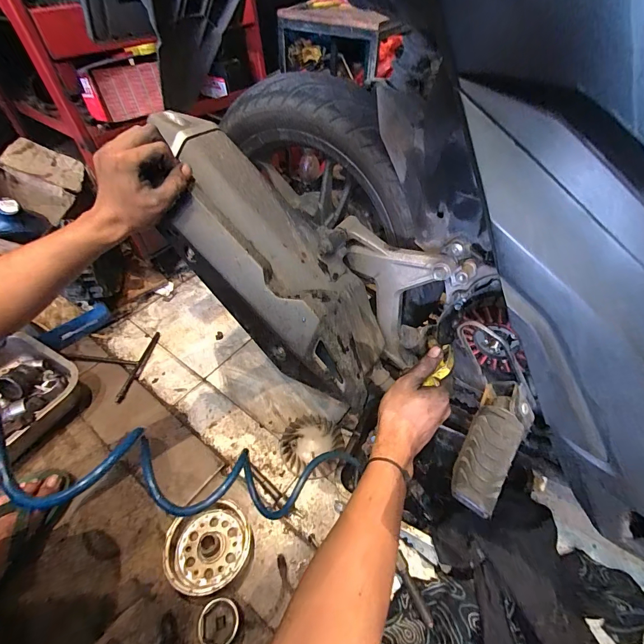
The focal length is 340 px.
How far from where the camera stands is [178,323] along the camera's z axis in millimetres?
864

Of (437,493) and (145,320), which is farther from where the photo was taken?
(145,320)

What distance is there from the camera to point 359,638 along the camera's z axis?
9.36 inches

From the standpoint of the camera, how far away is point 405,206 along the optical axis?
43.6 centimetres

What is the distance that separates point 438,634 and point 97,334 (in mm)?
890

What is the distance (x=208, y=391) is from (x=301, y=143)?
525 mm

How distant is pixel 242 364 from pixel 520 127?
0.687 metres

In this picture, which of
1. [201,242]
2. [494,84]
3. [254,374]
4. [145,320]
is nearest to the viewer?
[494,84]

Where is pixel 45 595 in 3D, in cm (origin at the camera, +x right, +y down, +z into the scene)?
(-40.5, 39.9, 49.6)

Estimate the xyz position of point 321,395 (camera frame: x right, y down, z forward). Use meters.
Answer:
(-0.001, 0.158, 0.735)

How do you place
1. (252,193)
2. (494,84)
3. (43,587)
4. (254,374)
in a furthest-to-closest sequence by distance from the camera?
1. (254,374)
2. (43,587)
3. (252,193)
4. (494,84)

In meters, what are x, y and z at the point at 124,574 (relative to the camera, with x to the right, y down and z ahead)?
(-0.300, 0.382, 0.514)

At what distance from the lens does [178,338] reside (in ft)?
2.735

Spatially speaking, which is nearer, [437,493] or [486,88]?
[486,88]

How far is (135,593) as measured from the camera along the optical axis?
1.635 feet

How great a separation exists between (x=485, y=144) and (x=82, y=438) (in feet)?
2.599

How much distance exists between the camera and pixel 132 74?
70.3cm

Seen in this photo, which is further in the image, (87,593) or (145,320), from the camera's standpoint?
(145,320)

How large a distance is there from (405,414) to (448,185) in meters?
0.260

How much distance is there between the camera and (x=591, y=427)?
10.53 inches

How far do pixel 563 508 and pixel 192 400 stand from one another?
2.386ft

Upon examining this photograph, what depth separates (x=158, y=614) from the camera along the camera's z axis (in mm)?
484

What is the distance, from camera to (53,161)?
829mm
